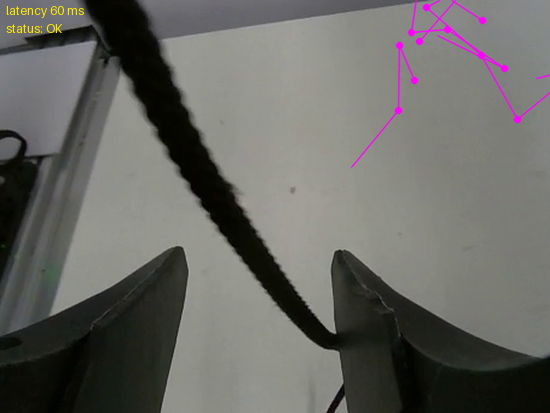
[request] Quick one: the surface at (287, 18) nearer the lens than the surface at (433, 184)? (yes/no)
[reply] no
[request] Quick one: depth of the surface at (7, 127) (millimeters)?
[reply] 546 millimetres
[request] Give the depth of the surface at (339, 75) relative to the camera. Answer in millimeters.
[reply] 496 millimetres
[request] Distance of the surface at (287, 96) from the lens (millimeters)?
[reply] 492 millimetres
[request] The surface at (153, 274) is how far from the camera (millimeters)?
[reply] 118 millimetres
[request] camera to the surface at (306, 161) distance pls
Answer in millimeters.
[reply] 439 millimetres
